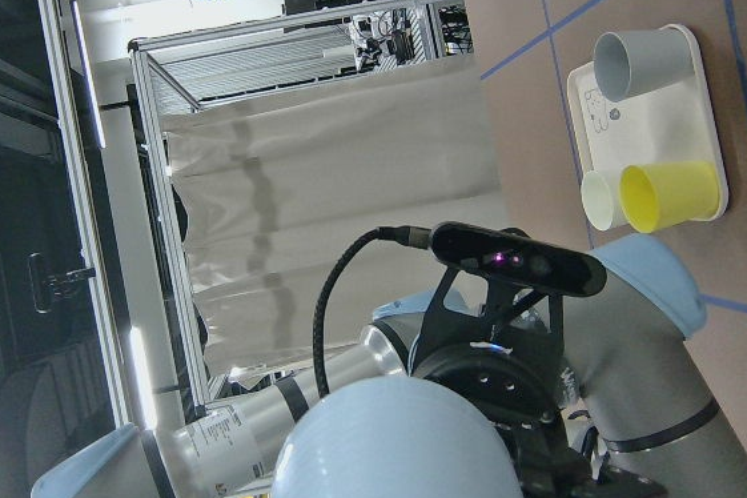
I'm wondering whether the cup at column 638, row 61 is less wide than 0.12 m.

Yes

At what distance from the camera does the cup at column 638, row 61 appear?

63.7 cm

